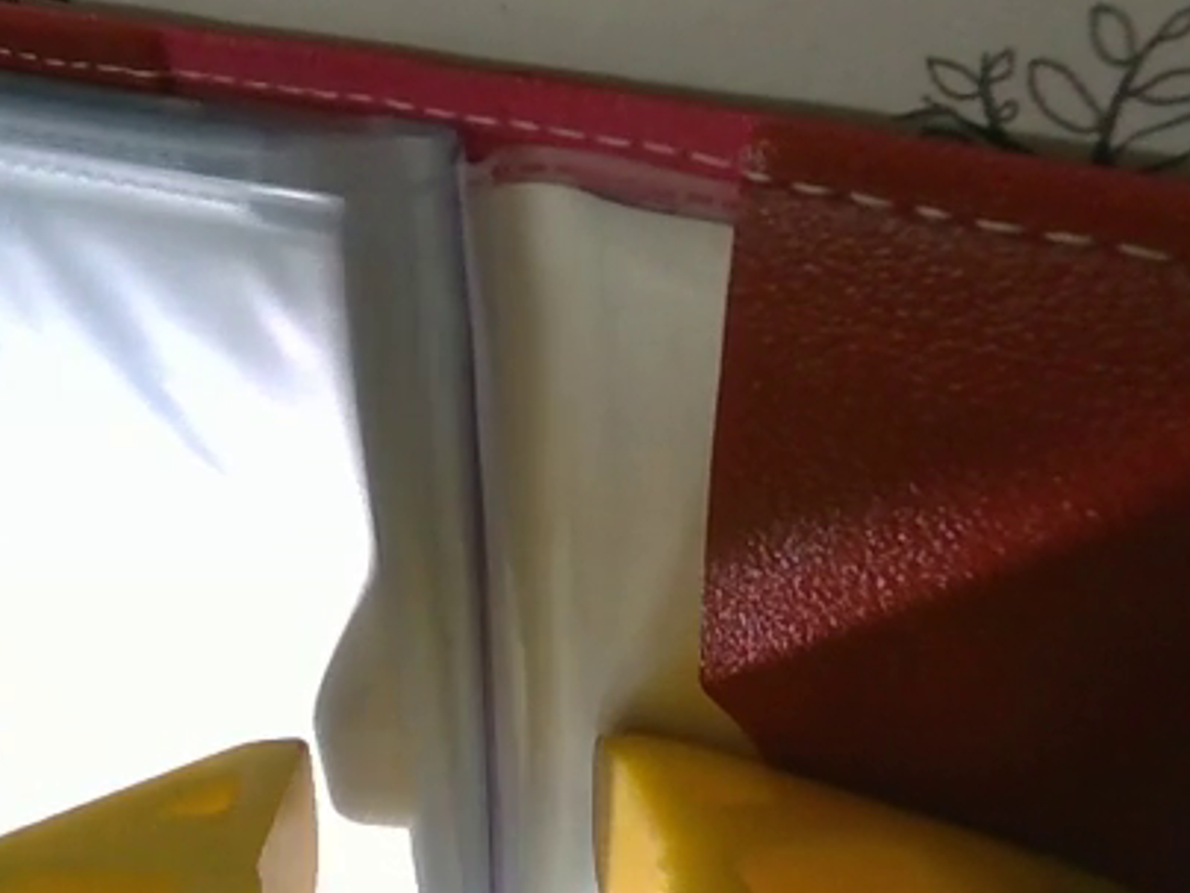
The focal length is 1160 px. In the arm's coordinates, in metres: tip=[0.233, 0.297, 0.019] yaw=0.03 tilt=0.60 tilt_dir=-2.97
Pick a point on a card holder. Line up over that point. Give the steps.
Card holder: pixel (1029, 531)
Where the gripper would land: (462, 791)
Gap right in the image ≈ 0.033 m
Gap up in the image ≈ 0.038 m
Image right, in the arm's axes = (cos(yaw), sin(yaw)) = (cos(0.03), sin(0.03)) = (1.000, 0.030)
Image up, in the arm's axes = (-sin(yaw), cos(yaw)) = (-0.030, 1.000)
Move = gap right * image right + gap up * image up = 0.033 * (1.000, 0.030) + 0.038 * (-0.030, 1.000) = (0.032, 0.039) m
Target = tip + move = (0.233, 0.297) + (0.032, 0.039) = (0.265, 0.336) m
Distance to move = sqrt(0.032^2 + 0.039^2) = 0.050 m
Lined up before moving (within 0.02 m)? 0.050 >= 0.02, so no
